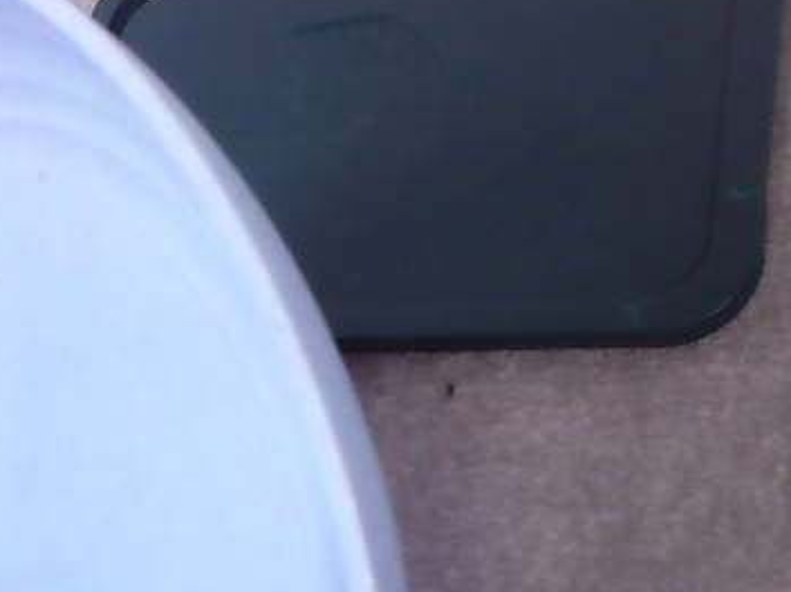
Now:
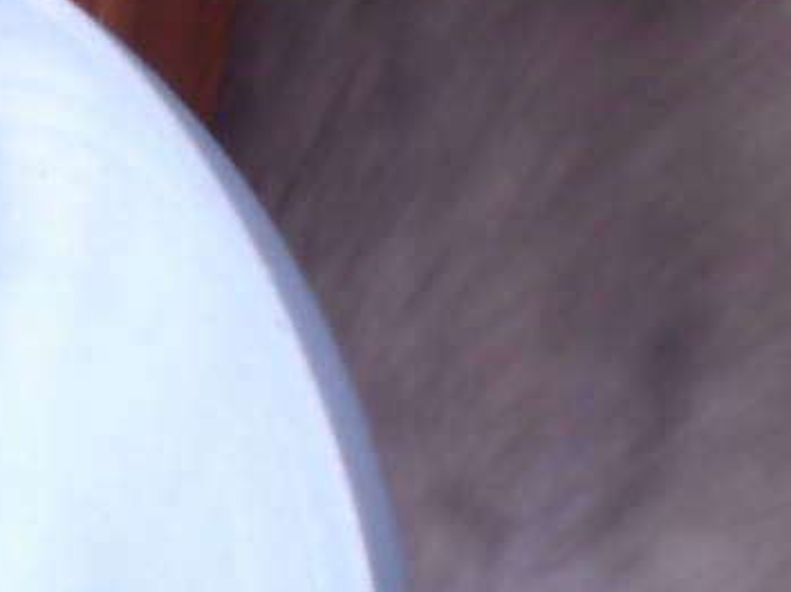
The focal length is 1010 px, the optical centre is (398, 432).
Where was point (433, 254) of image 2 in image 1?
out of view
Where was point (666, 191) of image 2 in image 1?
hidden
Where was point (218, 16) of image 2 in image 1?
out of view
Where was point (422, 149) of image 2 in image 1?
hidden
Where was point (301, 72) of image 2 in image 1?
hidden
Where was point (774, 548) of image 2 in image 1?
out of view
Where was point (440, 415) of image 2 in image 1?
out of view
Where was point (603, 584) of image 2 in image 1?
out of view
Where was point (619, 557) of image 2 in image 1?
out of view
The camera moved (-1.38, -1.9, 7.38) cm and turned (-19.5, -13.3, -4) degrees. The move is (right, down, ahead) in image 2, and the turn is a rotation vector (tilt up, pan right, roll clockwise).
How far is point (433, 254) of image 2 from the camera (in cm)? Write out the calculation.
Match in image 1: out of view, so can't triangulate
Estimated depth ≈ 25.5 cm
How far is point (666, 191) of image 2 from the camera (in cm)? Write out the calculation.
Match in image 1: hidden, so can't triangulate
Estimated depth ≈ 21.7 cm
